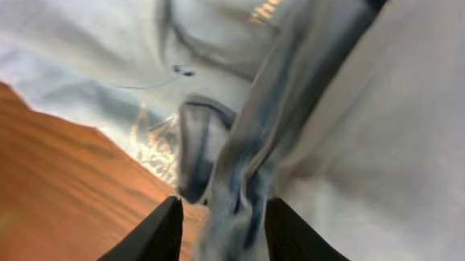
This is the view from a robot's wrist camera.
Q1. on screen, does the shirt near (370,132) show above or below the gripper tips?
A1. The shirt near (370,132) appears above the gripper tips in the image.

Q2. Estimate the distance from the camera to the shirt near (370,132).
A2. Estimated at 0.131 meters.

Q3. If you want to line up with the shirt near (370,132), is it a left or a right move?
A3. The shirt near (370,132)? right.

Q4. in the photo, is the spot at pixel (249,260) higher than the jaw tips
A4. No.

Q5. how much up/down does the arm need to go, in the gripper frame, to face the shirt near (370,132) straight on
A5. Estimate: 0.009 meters up.

